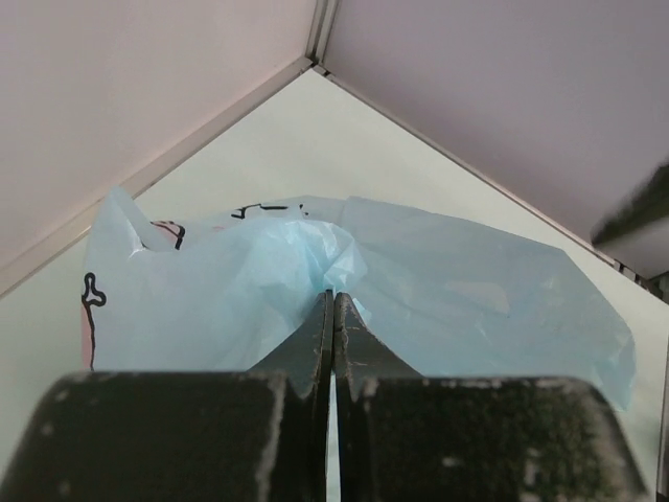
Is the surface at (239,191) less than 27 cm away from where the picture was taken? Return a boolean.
False
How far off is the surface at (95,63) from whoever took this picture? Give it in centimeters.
37.3 cm.
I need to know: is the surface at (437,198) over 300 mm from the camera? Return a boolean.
True
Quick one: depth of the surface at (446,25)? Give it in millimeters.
610 mm.
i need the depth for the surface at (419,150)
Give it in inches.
26.5 in.
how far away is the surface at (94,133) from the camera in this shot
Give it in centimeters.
42.1 cm.
